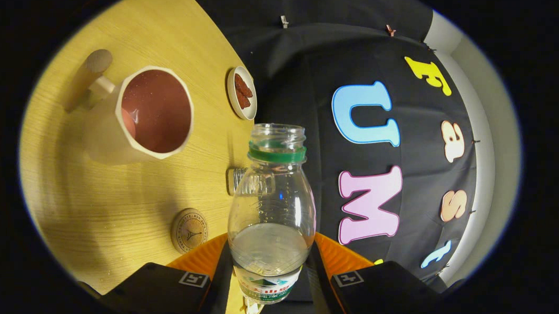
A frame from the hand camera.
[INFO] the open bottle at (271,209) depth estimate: 95 mm.
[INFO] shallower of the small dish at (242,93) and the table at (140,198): The table.
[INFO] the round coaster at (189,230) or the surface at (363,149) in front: The round coaster at (189,230).
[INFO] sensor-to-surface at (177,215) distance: 225 mm.
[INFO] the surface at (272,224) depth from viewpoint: 94 mm.
